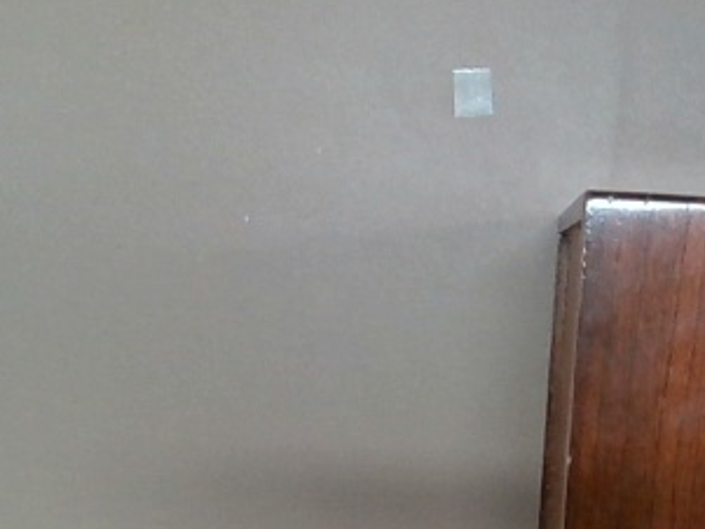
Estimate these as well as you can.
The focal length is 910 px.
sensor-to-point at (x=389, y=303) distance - 23.2 in
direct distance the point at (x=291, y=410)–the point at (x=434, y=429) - 3.7 in
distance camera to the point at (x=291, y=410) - 23.6 in
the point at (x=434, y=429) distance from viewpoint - 23.0 in
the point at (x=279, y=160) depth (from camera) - 23.6 in
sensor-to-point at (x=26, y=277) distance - 24.7 in
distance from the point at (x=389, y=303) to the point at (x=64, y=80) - 10.0 in
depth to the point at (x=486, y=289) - 22.8 in
